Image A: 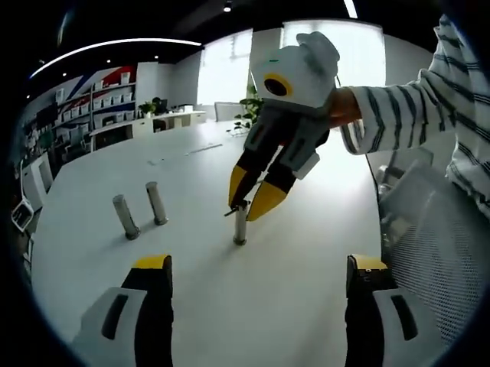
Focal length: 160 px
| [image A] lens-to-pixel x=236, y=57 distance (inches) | 103 |
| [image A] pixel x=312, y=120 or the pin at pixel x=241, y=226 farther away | pin at pixel x=241, y=226 |
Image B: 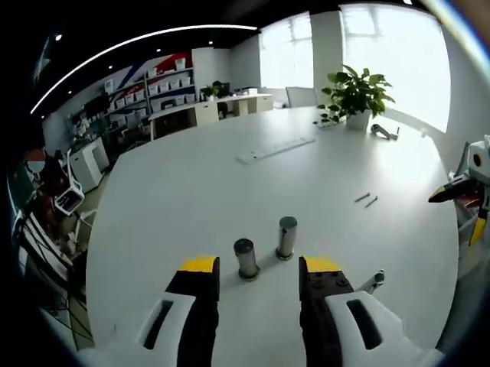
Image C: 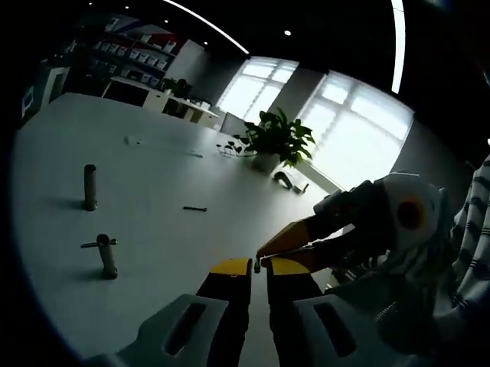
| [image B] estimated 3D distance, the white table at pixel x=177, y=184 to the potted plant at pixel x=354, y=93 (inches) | 34 |
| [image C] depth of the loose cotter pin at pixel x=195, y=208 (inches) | 12 |
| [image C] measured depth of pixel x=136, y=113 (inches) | 22 |
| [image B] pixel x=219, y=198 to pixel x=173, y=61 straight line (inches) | 214 |
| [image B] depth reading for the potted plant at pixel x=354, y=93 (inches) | 24 |
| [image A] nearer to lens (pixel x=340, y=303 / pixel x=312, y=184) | pixel x=340, y=303 |
